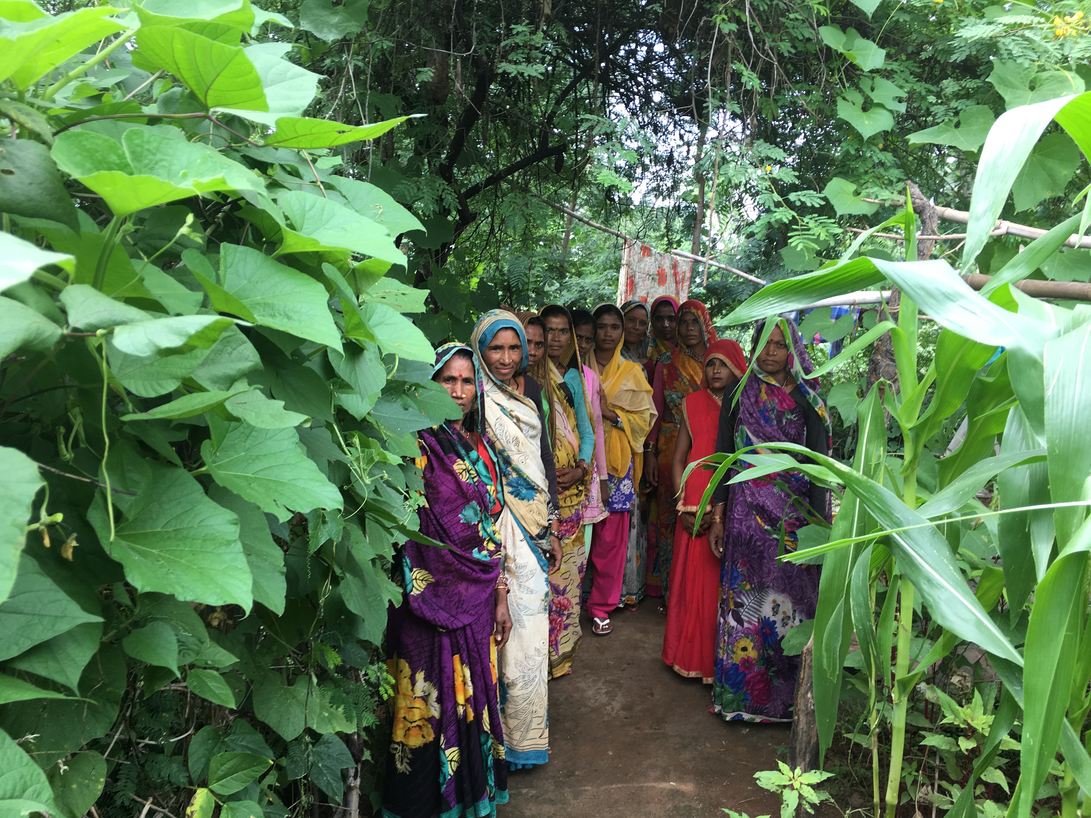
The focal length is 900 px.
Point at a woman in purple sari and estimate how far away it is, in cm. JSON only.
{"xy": [767, 531], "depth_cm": 332.6}
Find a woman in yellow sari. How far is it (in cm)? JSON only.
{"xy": [566, 481], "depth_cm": 373.4}
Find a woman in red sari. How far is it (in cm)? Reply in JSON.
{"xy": [689, 539], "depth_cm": 370.9}
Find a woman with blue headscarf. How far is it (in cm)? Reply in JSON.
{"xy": [519, 529], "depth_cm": 309.7}
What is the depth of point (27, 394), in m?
1.21
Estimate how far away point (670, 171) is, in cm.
379.3
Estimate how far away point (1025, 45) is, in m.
2.42
